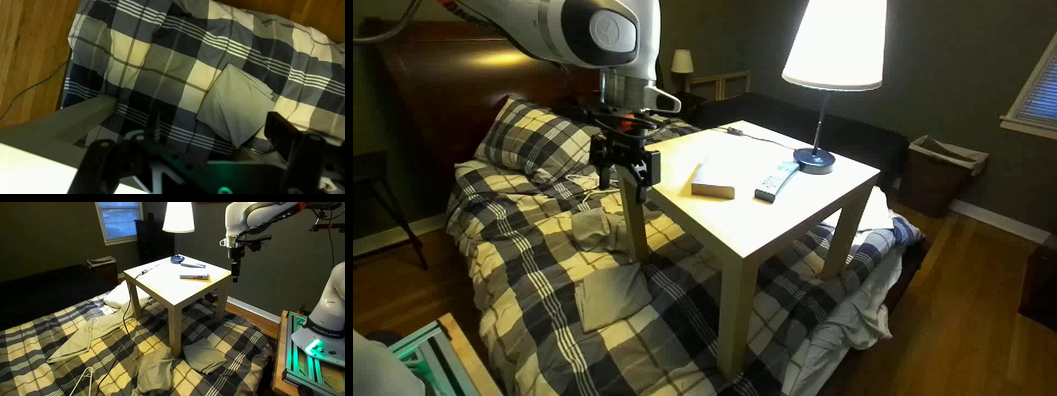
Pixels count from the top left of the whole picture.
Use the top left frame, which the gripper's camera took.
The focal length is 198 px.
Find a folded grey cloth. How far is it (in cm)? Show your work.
Pixel: (236, 105)
Edges: (217, 134), (256, 79)
Size in the image = √((256 − 217)² + (134 − 79)²) = 67 px
True size ≈ 19.7 cm
Depth = focal length × true size / size in the image = 198 × 19.7 / 67 = 58.2 cm
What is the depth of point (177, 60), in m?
0.558
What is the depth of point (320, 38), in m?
0.619
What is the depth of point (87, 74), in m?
0.563
